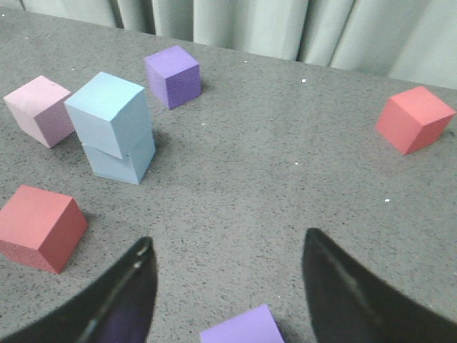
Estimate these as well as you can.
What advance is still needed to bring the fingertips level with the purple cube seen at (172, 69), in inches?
16.6 in
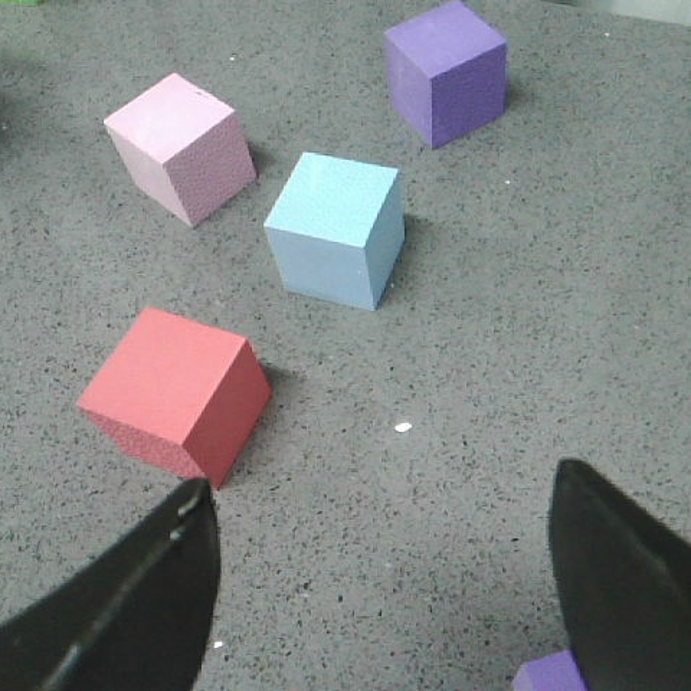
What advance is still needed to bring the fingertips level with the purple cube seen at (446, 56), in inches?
15.4 in
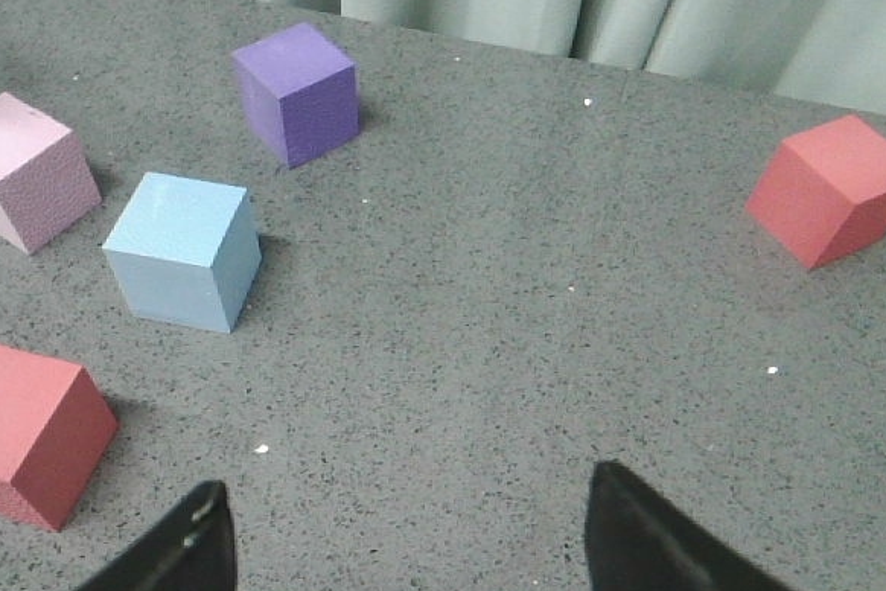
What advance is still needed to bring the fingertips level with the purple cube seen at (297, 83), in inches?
16.0 in
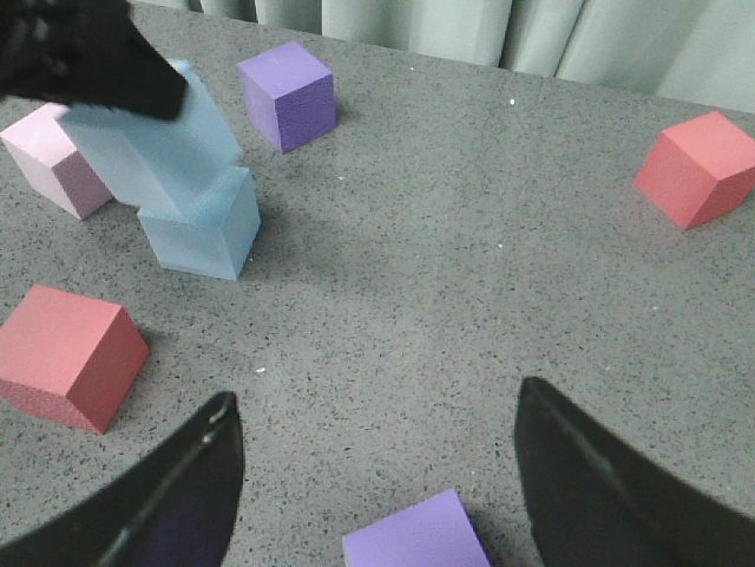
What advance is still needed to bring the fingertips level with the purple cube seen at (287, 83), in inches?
16.2 in
